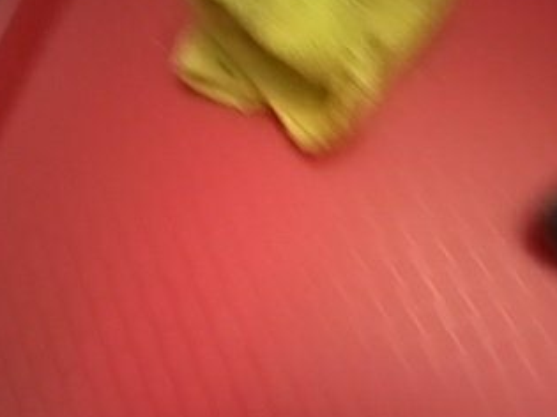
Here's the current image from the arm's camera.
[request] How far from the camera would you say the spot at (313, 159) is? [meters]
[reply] I'd say 0.186 m.
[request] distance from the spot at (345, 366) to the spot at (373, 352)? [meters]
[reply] It's about 0.009 m.
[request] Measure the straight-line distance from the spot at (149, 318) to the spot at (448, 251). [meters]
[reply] Close to 0.094 m.
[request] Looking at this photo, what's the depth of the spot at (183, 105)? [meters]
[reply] Close to 0.196 m.
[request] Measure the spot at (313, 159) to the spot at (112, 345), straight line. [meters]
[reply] About 0.085 m.
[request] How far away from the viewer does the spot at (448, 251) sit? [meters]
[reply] The depth is 0.174 m.
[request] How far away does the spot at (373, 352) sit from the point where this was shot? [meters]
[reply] That's 0.169 m.
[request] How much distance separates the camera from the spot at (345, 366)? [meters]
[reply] Roughly 0.169 m.
